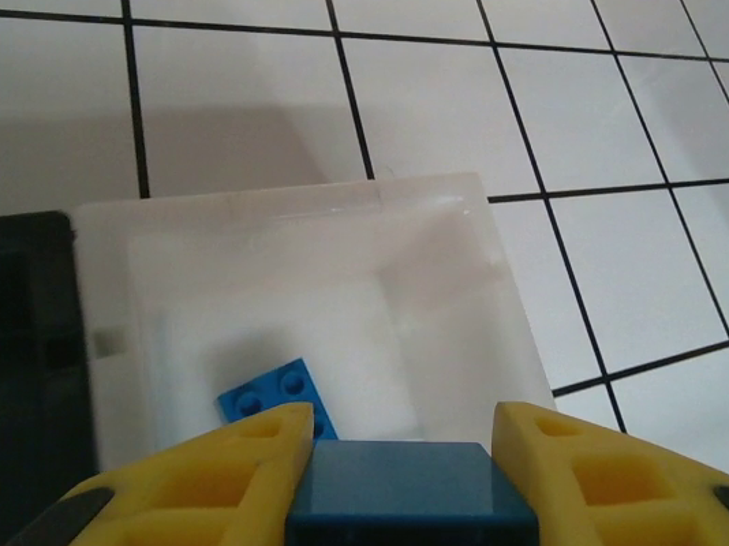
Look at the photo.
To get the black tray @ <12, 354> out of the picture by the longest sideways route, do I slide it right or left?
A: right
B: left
A: right
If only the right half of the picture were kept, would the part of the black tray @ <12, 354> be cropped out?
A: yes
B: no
A: yes
